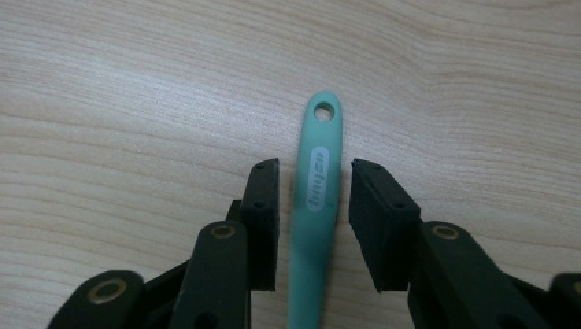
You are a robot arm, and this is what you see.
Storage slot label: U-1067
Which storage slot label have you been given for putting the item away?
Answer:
U-1067
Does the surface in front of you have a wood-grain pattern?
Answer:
Yes, it does.
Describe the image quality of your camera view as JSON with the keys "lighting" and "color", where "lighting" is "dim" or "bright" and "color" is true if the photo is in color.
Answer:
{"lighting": "dim", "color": true}
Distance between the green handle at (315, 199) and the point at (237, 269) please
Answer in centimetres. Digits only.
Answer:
6.2
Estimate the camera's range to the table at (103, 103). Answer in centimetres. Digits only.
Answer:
12.5
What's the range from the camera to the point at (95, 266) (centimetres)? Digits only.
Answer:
12.3
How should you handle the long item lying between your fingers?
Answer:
Center your fingers on either side of it and close them gently so it doesn't twist or slip.
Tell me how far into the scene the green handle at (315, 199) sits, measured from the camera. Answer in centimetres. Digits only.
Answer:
11.5
